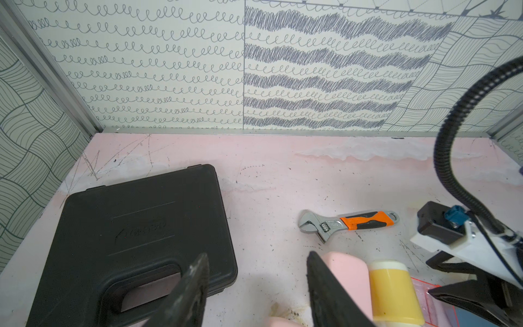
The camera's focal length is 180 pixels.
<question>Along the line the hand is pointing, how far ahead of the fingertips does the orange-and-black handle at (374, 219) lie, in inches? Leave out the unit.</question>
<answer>7.9</answer>
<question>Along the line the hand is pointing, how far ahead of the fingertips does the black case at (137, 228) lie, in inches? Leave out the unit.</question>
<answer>5.1</answer>
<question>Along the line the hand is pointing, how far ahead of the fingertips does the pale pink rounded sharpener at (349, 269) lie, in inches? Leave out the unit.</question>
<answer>3.5</answer>
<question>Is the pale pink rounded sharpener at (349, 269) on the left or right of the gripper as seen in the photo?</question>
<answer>right</answer>
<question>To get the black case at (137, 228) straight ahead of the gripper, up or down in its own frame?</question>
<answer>down</answer>
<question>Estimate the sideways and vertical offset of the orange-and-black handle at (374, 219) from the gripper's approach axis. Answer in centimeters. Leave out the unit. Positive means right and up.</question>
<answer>[22.4, -16.8]</answer>
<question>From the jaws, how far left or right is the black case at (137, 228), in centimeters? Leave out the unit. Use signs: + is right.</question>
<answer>-17.3</answer>
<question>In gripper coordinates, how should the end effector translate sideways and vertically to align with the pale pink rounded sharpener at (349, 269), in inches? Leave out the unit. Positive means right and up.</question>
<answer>[4.7, -5.5]</answer>
